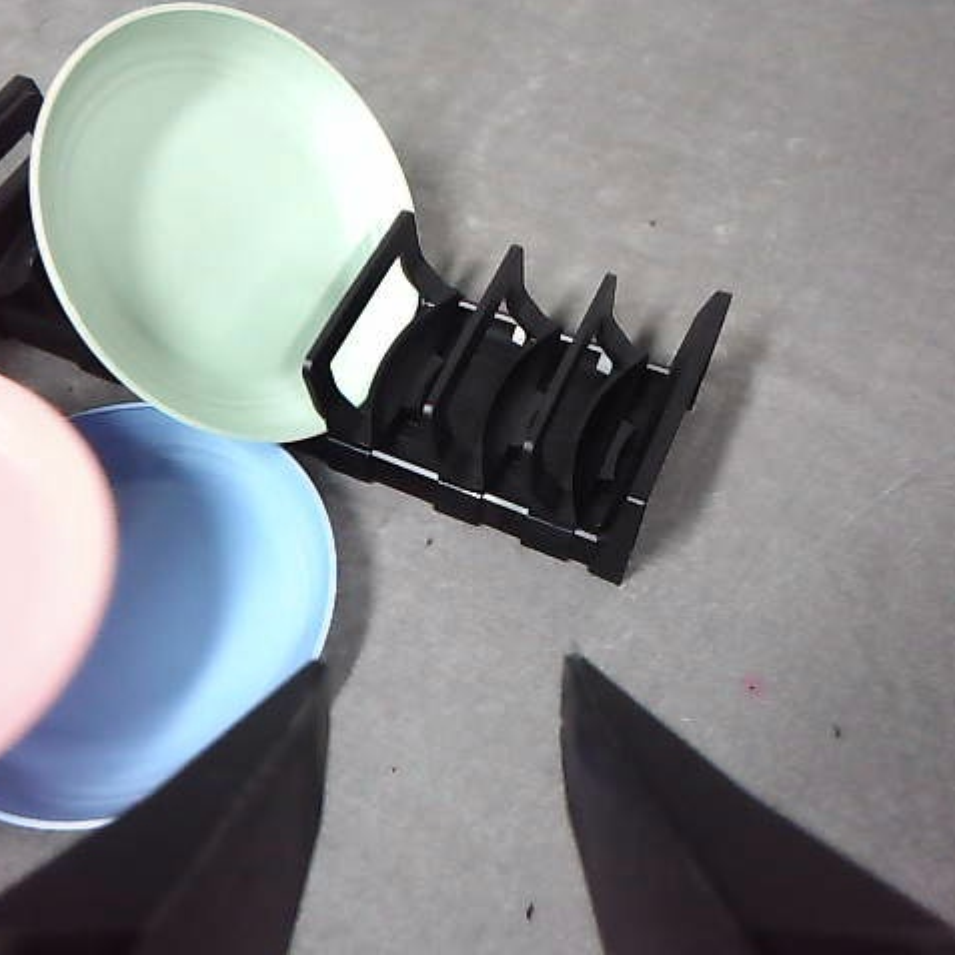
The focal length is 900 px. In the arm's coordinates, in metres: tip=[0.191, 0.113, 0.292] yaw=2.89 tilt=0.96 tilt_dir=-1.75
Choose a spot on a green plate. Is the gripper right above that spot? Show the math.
Green plate: pixel (215, 217)
Going straight down, the gripper lands at: (511, 935)
Offset right in the picture ≈ -0.128 m
Offset up in the picture ≈ 0.303 m
Picture right, in the arm's axes = (cos(yaw), sin(yaw)) = (cos(2.89), sin(2.89)) = (-0.969, 0.249)
Picture up, in the arm's axes = (-sin(yaw), cos(yaw)) = (-0.249, -0.969)
Move = offset right × picture right + offset up × picture up = -0.128 × (-0.969, 0.249) + 0.303 × (-0.249, -0.969) = (0.049, -0.325) m
New position = tip + move = (0.191, 0.113) + (0.049, -0.325) = (0.240, -0.212) m
Distance to move = √(0.049² + (-0.325)²) = 0.329 m
Lined up (within 0.02 m)? 0.329 ≥ 0.02, so no
